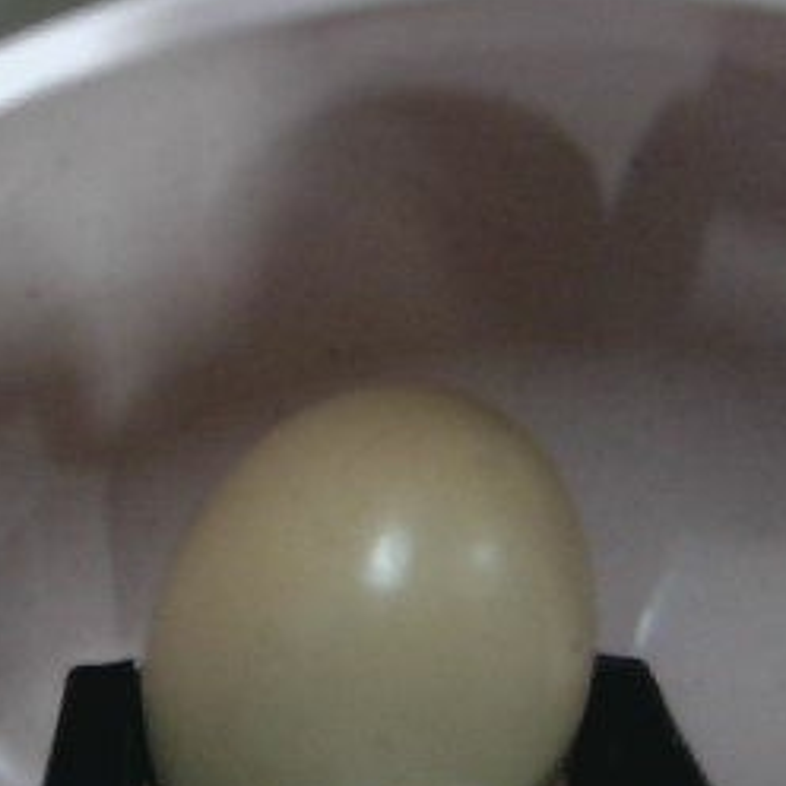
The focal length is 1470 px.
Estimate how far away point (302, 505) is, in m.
0.137
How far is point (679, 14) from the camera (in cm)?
10.0
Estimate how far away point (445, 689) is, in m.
0.132
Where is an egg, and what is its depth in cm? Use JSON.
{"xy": [372, 632], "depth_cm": 13.2}
